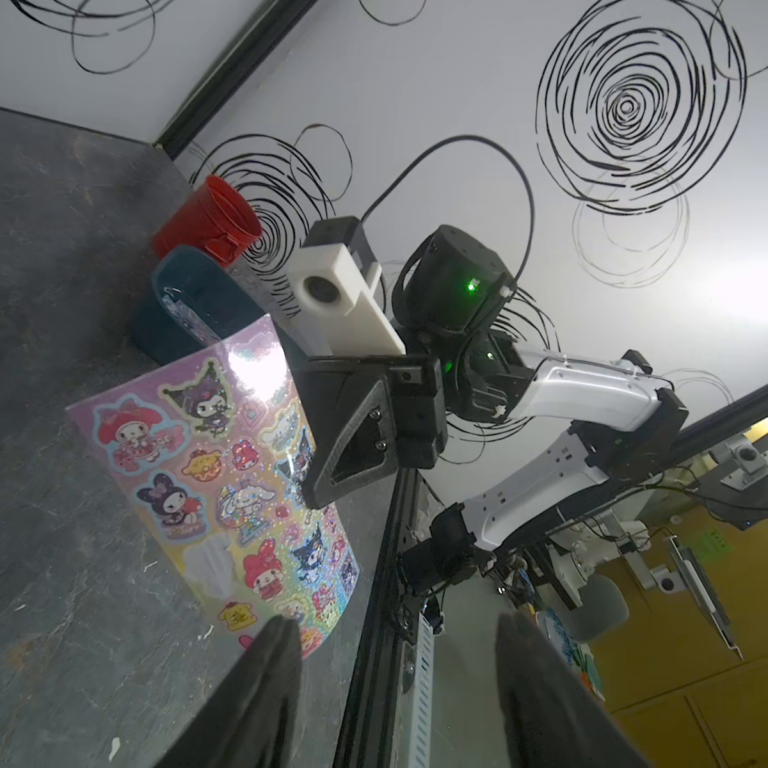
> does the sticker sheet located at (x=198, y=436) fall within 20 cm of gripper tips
yep
